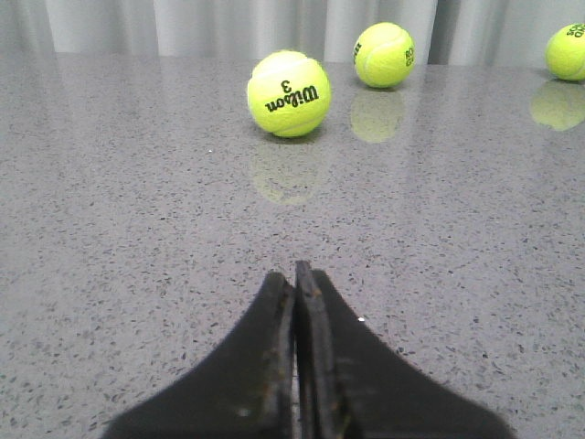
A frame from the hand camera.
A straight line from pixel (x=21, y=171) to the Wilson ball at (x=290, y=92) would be 19.0cm long.
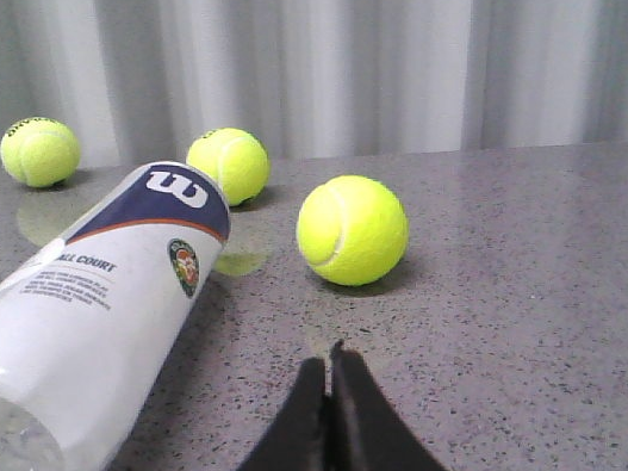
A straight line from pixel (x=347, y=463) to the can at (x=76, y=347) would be 14.0cm long.
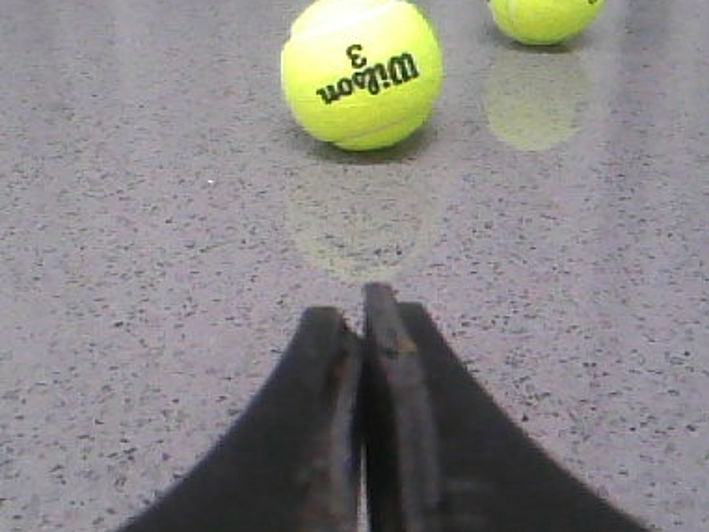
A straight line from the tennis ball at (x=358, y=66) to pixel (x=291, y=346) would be 24.8cm long.
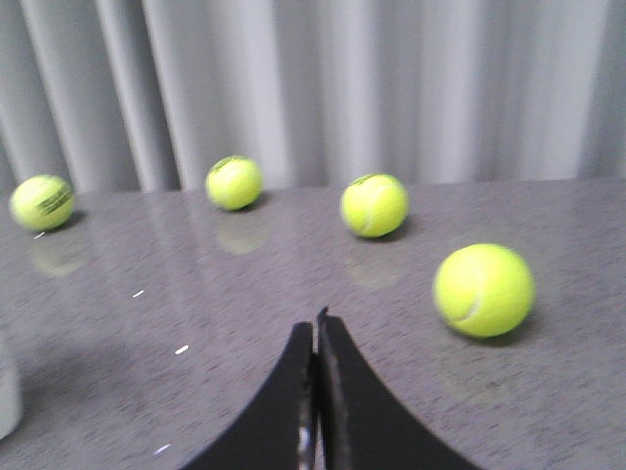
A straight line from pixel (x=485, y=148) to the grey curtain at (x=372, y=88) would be 16.7cm long.
